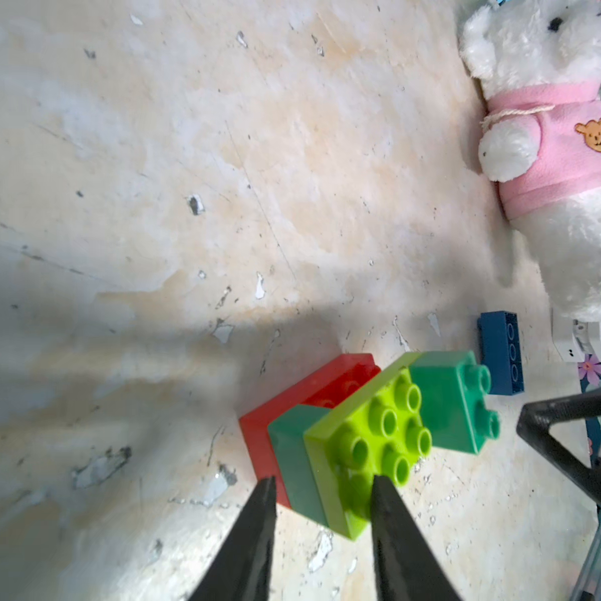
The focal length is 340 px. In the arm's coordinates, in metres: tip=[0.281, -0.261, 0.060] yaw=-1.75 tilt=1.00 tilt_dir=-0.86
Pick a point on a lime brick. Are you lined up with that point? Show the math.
Lime brick: at (364, 434)
Where the gripper would land, going straight down: (328, 492)
Gap right in the image ~ 0.010 m
Gap up in the image ~ 0.014 m
Image right, in the arm's axes = (cos(yaw), sin(yaw)) = (cos(-1.75), sin(-1.75)) = (-0.178, -0.984)
Image up, in the arm's axes = (-sin(yaw), cos(yaw)) = (0.984, -0.178)
Move = gap right * image right + gap up * image up = 0.010 * (-0.178, -0.984) + 0.014 * (0.984, -0.178) = (0.012, -0.012) m
Target = tip + move = (0.281, -0.261) + (0.012, -0.012) = (0.293, -0.273) m
Distance to move = sqrt(0.012**2 + (-0.012)**2) = 0.017 m
Lined up (within 0.02 m)? 0.017 < 0.02, so yes
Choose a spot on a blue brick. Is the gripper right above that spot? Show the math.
Blue brick: at (502, 353)
Where the gripper would land, going straight down: (328, 492)
Gap right in the image ~ 0.224 m
Gap up in the image ~ 0.053 m
Image right, in the arm's axes = (cos(yaw), sin(yaw)) = (cos(-1.75), sin(-1.75)) = (-0.178, -0.984)
Image up, in the arm's axes = (-sin(yaw), cos(yaw)) = (0.984, -0.178)
Move = gap right * image right + gap up * image up = 0.224 * (-0.178, -0.984) + 0.053 * (0.984, -0.178) = (0.012, -0.230) m
Target = tip + move = (0.281, -0.261) + (0.012, -0.230) = (0.293, -0.491) m
Distance to move = sqrt(0.012**2 + (-0.230)**2) = 0.230 m
Lined up (within 0.02 m)? 0.230 >= 0.02, so no
